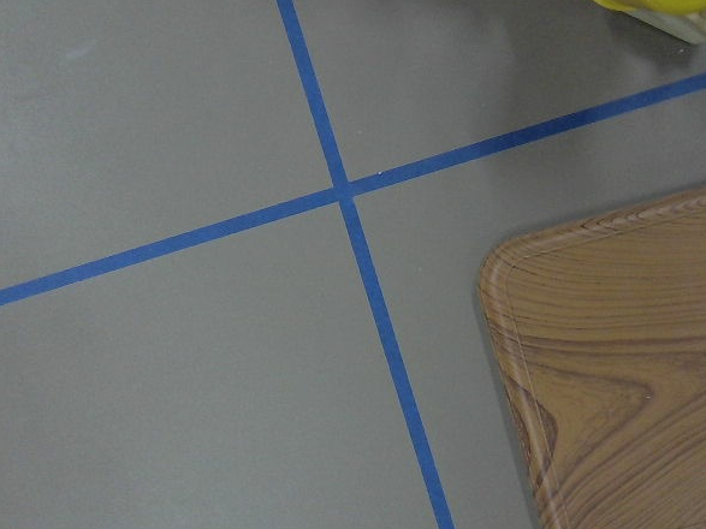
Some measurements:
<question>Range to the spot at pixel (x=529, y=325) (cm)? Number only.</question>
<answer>35.4</answer>
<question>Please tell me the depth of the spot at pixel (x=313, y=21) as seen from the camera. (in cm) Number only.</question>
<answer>37.0</answer>
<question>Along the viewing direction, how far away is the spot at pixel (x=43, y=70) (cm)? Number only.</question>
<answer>37.1</answer>
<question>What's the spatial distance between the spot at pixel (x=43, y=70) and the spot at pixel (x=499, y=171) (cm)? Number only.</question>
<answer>31.1</answer>
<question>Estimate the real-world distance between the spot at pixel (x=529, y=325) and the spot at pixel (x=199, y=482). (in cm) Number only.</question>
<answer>24.1</answer>
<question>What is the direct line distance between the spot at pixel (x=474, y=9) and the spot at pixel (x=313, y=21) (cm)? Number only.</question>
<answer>10.6</answer>
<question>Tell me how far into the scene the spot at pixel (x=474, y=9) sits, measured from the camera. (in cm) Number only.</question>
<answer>36.9</answer>
